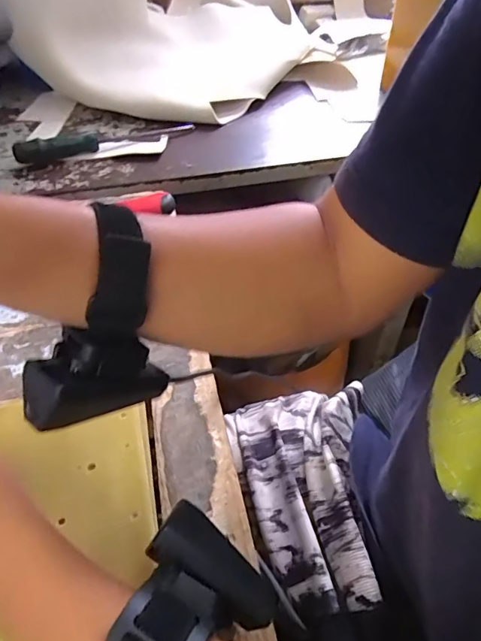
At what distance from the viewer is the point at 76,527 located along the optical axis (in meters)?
0.279

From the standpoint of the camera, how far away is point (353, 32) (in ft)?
3.387

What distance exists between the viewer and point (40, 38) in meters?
0.750

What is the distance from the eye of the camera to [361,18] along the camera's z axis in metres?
1.035

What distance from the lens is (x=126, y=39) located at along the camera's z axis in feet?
2.586

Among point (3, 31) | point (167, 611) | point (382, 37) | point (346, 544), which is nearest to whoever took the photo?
point (167, 611)

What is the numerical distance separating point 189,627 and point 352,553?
22.1 centimetres

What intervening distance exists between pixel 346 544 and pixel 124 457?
0.200 m

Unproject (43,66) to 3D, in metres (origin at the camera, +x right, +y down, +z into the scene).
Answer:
(-0.331, -0.428, 0.770)

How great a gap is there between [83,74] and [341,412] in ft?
2.164

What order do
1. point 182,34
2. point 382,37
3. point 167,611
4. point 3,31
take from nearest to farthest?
1. point 167,611
2. point 3,31
3. point 182,34
4. point 382,37

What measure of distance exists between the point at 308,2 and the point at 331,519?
1.045m

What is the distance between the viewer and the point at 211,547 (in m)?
0.245

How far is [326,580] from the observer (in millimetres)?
378

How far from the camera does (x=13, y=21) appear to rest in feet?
2.348

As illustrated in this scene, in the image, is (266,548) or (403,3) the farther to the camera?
(403,3)

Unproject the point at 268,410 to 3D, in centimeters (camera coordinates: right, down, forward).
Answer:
(3.2, 9.9, 51.2)

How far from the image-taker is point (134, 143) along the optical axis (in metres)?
0.665

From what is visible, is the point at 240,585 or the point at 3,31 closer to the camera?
the point at 240,585

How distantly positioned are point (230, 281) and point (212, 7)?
864mm

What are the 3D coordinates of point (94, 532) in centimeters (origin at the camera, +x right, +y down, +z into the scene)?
(-8.5, 12.3, 27.7)

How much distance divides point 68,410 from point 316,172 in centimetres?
54.0

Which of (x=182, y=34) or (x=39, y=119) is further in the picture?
(x=182, y=34)
